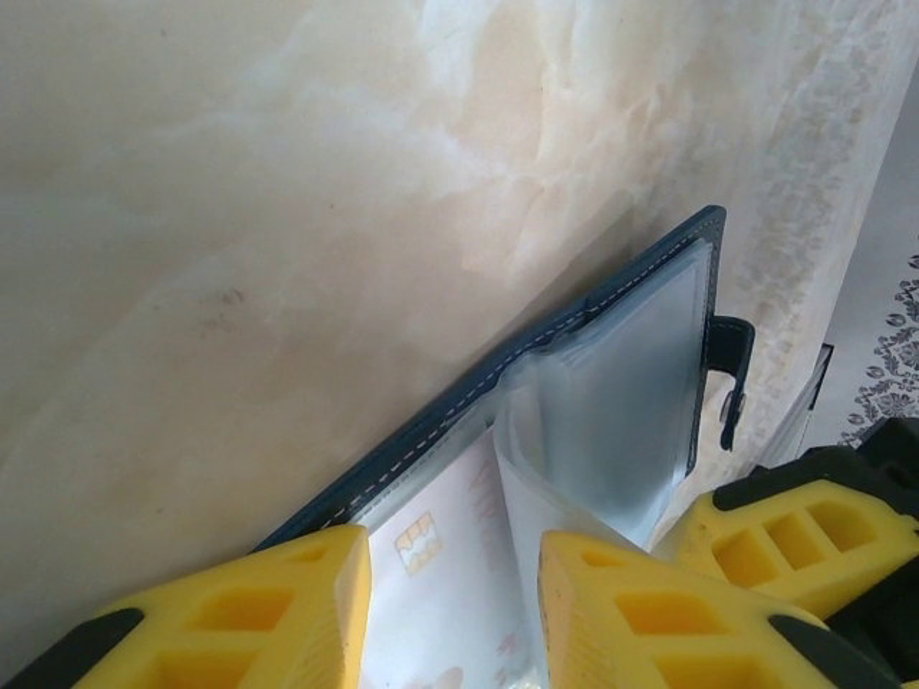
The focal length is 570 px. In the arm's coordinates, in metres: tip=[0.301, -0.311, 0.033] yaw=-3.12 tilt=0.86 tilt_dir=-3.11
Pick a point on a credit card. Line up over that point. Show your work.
Credit card: at (424, 567)
Spot straight below the gripper: (397, 517)
Offset right in the picture ~ 0.007 m
Offset up in the picture ~ -0.017 m
Picture right, in the arm's axes = (cos(yaw), sin(yaw)) = (cos(-3.12), sin(-3.12)) = (-1.000, -0.022)
Picture up, in the arm's axes = (-sin(yaw), cos(yaw)) = (0.022, -1.000)
Move = offset right * picture right + offset up * picture up = 0.007 * (-1.000, -0.022) + (-0.017) * (0.022, -1.000) = (-0.007, 0.017) m
Goal = tip + move = (0.301, -0.311) + (-0.007, 0.017) = (0.294, -0.294) m
Length of the move = sqrt((-0.007)**2 + 0.017**2) = 0.018 m
Lined up to begin with (within 0.02 m)? 0.018 < 0.02, so yes
